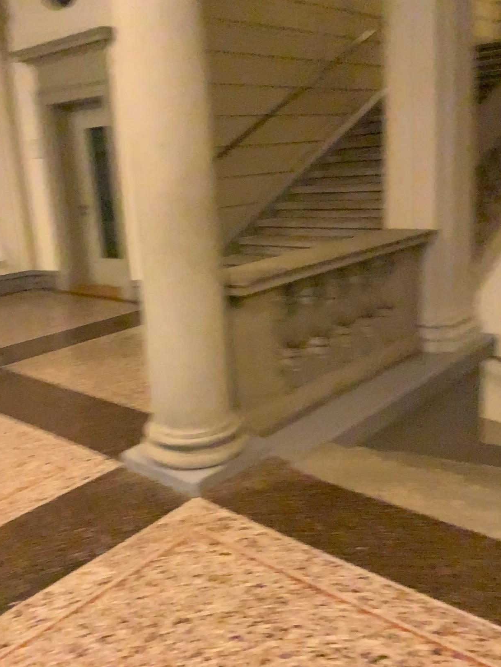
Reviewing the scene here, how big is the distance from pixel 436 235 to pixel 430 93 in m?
0.97

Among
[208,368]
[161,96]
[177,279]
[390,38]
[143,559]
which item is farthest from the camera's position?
[390,38]

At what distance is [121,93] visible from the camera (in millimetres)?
2669

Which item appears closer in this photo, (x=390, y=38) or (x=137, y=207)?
(x=137, y=207)

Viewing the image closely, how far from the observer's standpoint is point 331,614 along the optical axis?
2.16 metres

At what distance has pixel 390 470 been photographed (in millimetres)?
3051

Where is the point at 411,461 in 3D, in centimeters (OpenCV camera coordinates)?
(78, 61, 320)

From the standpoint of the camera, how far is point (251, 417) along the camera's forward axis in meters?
3.49

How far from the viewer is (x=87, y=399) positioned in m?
4.21

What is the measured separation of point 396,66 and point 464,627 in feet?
12.0

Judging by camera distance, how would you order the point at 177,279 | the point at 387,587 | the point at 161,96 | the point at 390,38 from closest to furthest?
the point at 387,587 < the point at 161,96 < the point at 177,279 < the point at 390,38

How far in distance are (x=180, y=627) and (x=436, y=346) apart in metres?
3.28

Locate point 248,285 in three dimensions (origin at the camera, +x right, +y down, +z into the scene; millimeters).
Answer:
(-12, -253, 3413)

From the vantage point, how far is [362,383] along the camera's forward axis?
14.0ft

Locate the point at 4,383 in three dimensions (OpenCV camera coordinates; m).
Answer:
(-1.74, 0.36, 4.59)

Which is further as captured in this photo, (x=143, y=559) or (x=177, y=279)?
(x=177, y=279)

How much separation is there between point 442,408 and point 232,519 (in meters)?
2.73

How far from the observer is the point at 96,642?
209 centimetres

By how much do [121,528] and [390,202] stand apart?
3059 millimetres

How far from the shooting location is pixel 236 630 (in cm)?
211

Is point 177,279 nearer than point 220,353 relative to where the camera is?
Yes

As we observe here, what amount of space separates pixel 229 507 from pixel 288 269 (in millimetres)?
1405

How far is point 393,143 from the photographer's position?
4.59 m
